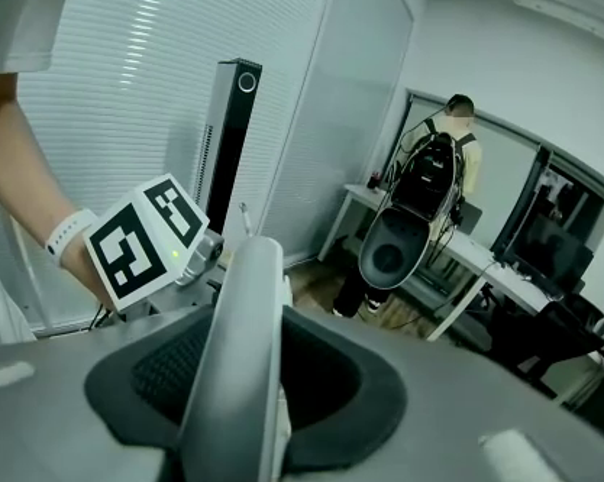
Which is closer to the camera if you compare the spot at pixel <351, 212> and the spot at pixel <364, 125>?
the spot at pixel <364, 125>

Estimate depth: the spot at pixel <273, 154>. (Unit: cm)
104.7 cm

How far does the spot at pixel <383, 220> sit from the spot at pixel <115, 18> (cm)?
140.6 cm

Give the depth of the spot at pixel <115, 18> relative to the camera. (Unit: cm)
25.6 cm

